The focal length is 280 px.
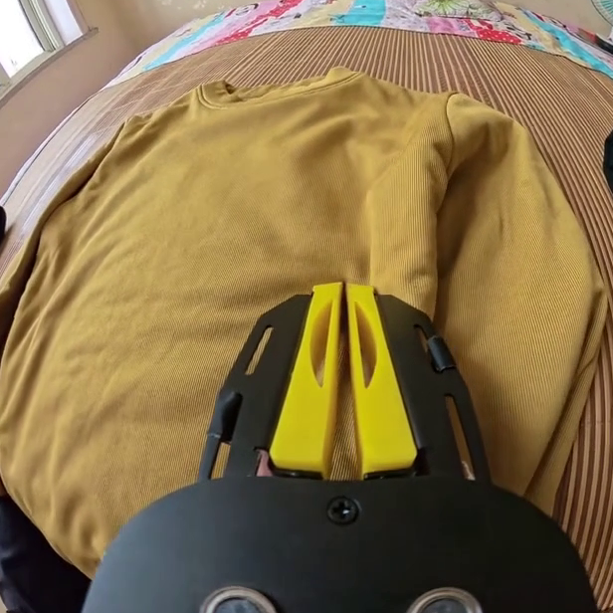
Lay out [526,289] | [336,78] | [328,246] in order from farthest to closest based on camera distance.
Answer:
1. [336,78]
2. [328,246]
3. [526,289]

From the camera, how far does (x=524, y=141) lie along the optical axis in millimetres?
193

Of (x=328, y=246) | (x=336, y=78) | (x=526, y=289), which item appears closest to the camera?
(x=526, y=289)

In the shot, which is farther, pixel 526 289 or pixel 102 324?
pixel 102 324

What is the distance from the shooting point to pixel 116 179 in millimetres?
318

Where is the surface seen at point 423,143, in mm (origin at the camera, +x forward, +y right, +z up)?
(194, 95, 136)

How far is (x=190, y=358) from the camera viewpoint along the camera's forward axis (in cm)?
18.6

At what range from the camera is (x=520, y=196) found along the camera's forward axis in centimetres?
17.9

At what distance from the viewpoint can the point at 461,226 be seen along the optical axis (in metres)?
0.192

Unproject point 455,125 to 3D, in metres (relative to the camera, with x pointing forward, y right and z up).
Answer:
(0.194, 0.130, 0.163)

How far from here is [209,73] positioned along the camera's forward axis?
485 millimetres

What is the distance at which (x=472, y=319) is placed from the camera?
0.541 feet

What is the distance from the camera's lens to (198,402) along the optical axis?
17.3 centimetres

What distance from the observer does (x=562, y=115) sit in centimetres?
24.3

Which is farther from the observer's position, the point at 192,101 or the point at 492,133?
the point at 192,101

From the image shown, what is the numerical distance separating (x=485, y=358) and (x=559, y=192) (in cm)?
18.1

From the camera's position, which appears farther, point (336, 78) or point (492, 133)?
point (336, 78)

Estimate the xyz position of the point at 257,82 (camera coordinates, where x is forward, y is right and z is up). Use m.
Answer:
(0.403, -0.102, 0.401)

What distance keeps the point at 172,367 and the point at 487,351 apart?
0.701ft

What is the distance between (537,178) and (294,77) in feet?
1.387

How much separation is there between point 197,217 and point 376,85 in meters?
0.295

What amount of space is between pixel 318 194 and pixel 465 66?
1.491ft

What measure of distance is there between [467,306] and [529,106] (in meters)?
0.388
